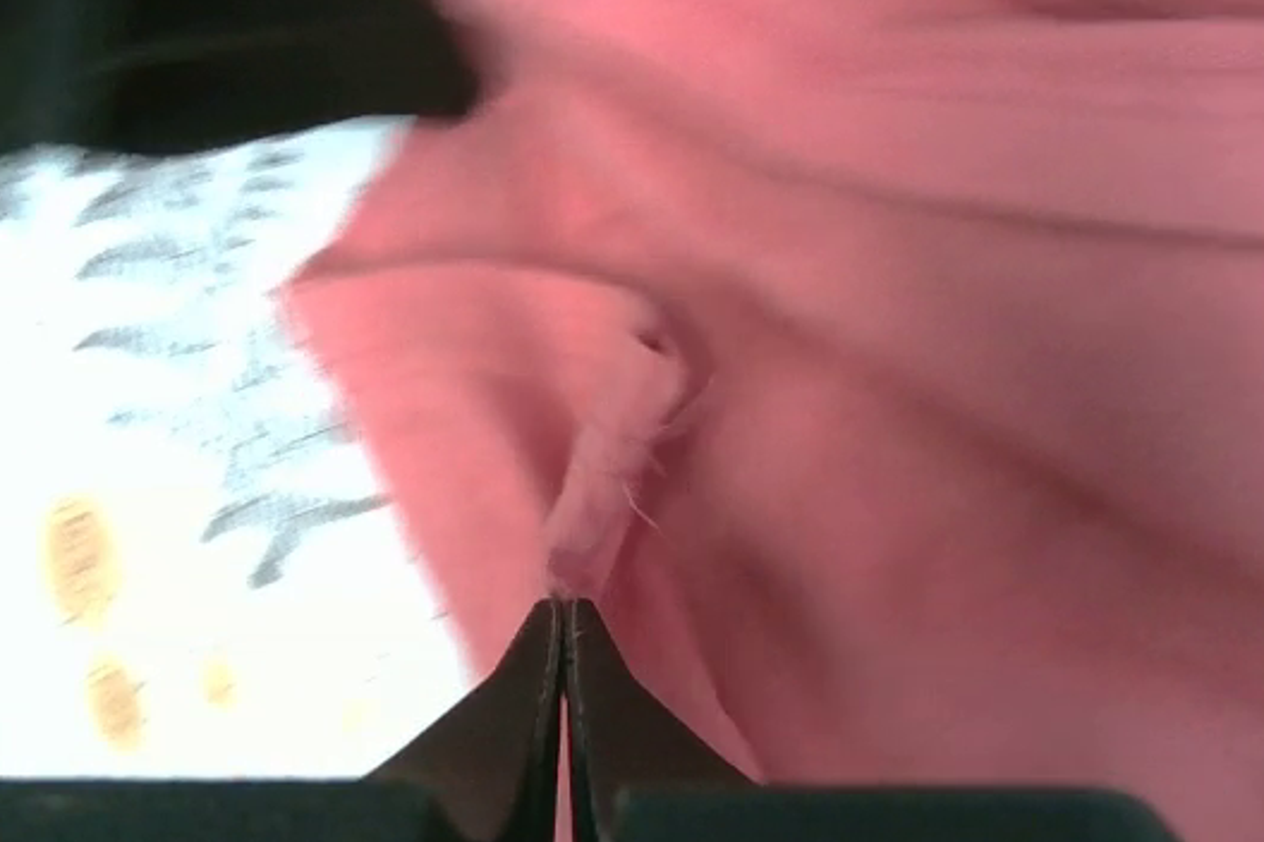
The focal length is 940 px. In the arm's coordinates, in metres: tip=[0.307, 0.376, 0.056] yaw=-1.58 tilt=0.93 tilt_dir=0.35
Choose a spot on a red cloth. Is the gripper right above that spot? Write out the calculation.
Red cloth: at (851, 314)
Going straight down, the gripper lands at: (630, 598)
Gap right in the picture ≈ 0.040 m
Gap up in the picture ≈ 0.049 m
Picture right, in the arm's axes = (cos(yaw), sin(yaw)) = (cos(-1.58), sin(-1.58)) = (-0.009, -1.000)
Picture up, in the arm's axes = (-sin(yaw), cos(yaw)) = (1.000, -0.009)
Move = gap right × picture right + gap up × picture up = 0.040 × (-0.009, -1.000) + 0.049 × (1.000, -0.009) = (0.049, -0.040) m
Target = tip + move = (0.307, 0.376) + (0.049, -0.040) = (0.356, 0.336) m
Length of the move = √(0.049² + (-0.040)²) = 0.063 m
Lined up (within 0.02 m)? 0.063 ≥ 0.02, so no
